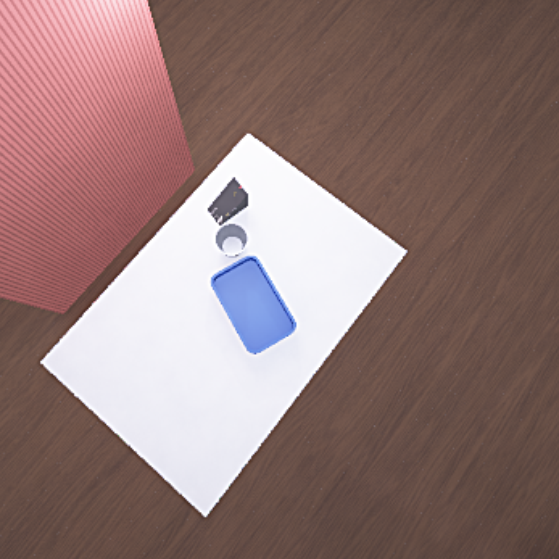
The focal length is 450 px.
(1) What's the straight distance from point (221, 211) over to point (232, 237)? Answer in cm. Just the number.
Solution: 7.6
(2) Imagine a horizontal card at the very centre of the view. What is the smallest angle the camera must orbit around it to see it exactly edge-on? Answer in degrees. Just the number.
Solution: 79
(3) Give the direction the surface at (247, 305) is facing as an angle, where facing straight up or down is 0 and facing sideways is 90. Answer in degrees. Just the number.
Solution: 0
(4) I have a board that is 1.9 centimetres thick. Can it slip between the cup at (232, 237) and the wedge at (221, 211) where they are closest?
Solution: Yes.
